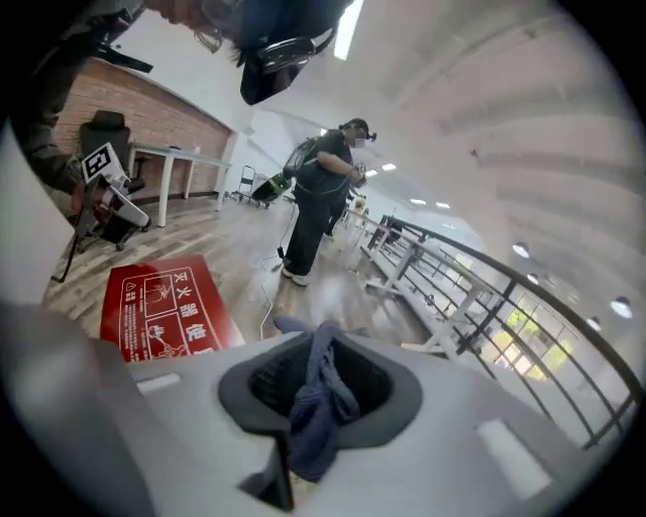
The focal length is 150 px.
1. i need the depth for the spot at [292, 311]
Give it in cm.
98
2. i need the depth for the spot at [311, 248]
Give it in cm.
121
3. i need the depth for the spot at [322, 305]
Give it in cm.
115
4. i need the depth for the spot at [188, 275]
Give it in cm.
22
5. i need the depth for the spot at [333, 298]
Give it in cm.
129
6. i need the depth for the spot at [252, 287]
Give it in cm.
104
